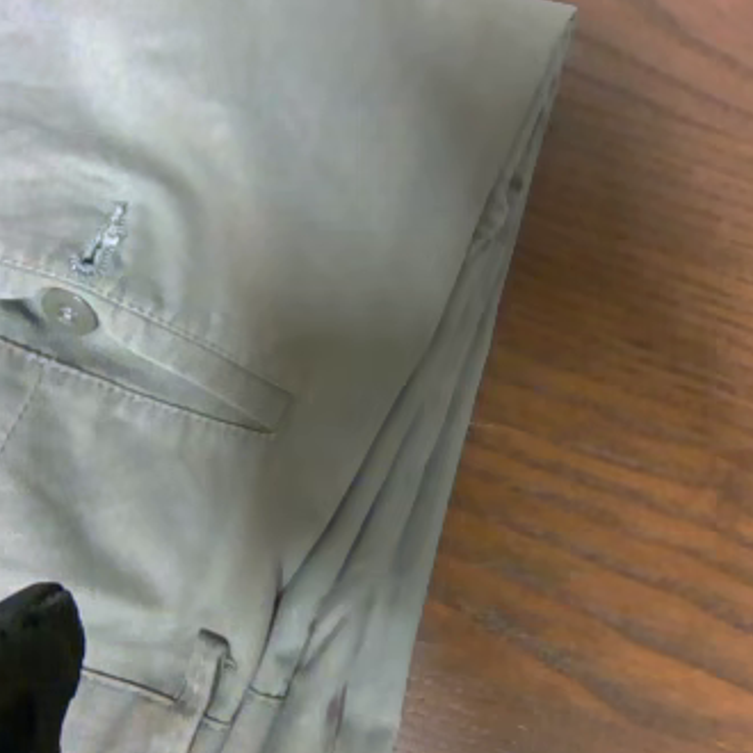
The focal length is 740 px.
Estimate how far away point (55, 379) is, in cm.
19.0
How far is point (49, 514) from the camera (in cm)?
18.2
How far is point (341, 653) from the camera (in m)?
0.198
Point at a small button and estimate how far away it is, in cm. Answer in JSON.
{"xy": [67, 311], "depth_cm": 19.3}
